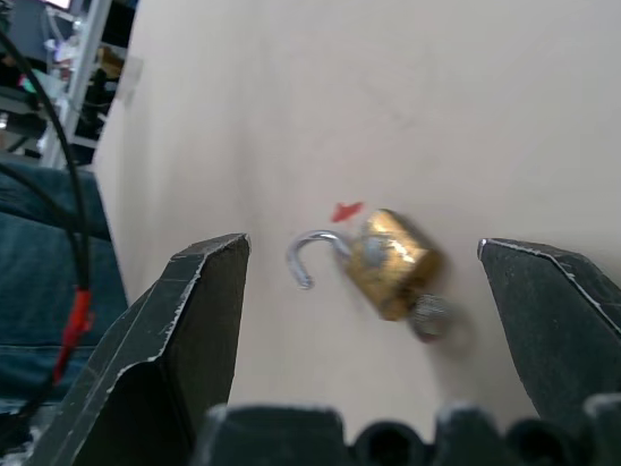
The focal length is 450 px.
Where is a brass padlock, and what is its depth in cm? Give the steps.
Location: (391, 263)
Edge pixels: (361, 289), (394, 212)
Apparent span = √((394 − 361)² + (289 − 212)²) = 84 px
Real span ≈ 2.3 cm
Depth = focal length × real span ÷ apparent span = 450 × 2.3 ÷ 84 = 12.3 cm
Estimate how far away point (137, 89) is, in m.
0.478
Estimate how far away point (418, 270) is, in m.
0.114
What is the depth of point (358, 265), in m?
0.125
